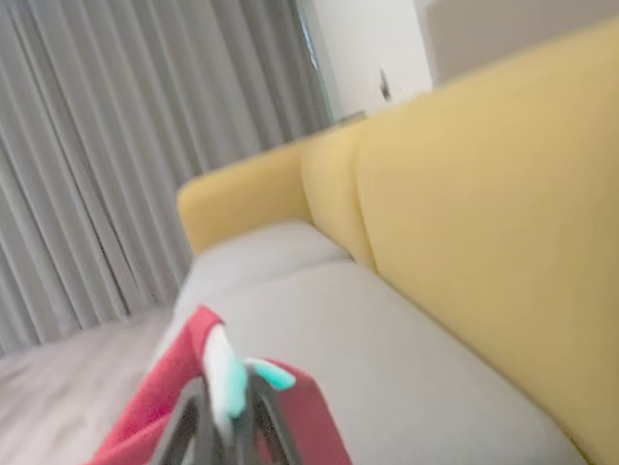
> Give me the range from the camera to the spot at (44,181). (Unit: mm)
3476 mm
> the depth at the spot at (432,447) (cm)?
57.4 cm
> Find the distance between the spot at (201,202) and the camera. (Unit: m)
2.805 m
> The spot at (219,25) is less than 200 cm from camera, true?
No
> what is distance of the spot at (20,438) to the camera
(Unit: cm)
193.2 cm
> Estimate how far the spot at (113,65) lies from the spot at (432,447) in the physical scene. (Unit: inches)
132.6 in
